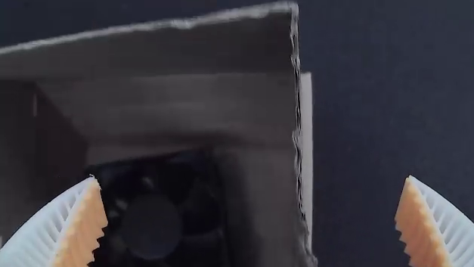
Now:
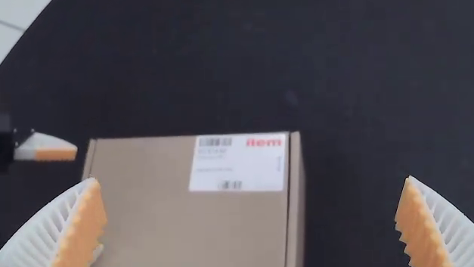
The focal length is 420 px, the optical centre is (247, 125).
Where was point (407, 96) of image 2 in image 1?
[424, 53]
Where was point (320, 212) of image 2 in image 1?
[325, 189]
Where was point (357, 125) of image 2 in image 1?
[368, 83]
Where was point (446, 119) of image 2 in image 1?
[469, 83]
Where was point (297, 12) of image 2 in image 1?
out of view
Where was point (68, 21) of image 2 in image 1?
out of view
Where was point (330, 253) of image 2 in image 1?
[338, 244]
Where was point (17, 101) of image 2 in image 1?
out of view
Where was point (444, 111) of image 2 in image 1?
[467, 74]
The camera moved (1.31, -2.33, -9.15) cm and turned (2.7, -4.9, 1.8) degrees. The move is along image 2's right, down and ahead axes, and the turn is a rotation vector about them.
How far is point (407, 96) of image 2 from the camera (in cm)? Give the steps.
Match in image 1: (424, 53)
Lens distortion: too large to triangulate
Depth ≈ 41.7 cm
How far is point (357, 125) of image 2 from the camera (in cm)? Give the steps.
Match in image 1: (368, 83)
Lens distortion: too large to triangulate
Depth ≈ 41.0 cm
